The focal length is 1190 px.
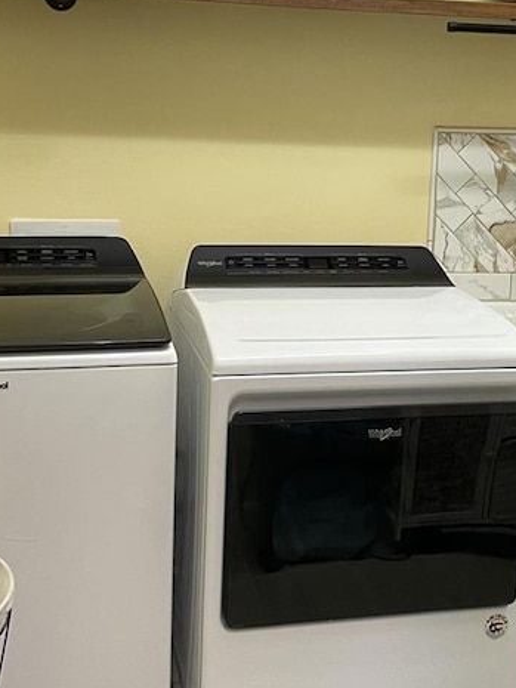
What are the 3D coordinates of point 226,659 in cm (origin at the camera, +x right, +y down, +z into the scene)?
(-6, 59, 230)

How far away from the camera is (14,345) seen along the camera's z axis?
213 centimetres

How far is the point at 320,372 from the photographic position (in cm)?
222

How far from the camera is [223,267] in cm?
271

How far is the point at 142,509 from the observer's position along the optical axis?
223 cm

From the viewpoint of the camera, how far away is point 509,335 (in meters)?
2.36

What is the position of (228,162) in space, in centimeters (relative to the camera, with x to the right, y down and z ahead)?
(-7, -43, 279)

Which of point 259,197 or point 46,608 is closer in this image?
point 46,608

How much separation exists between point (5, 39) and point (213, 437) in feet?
3.46

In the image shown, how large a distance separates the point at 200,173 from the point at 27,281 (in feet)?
1.68

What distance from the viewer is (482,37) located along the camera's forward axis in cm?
286

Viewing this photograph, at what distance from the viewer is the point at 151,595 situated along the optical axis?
7.48 ft

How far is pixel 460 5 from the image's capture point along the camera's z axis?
8.61 ft

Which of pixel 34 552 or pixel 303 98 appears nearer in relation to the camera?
pixel 34 552

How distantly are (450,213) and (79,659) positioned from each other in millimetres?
1371

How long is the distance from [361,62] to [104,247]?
0.76 metres

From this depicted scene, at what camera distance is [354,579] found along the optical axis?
2.31 metres

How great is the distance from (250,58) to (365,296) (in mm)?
631

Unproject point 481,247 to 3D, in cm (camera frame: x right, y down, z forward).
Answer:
(56, -24, 296)

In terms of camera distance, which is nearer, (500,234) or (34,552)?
(34,552)

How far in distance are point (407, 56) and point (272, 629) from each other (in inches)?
54.3
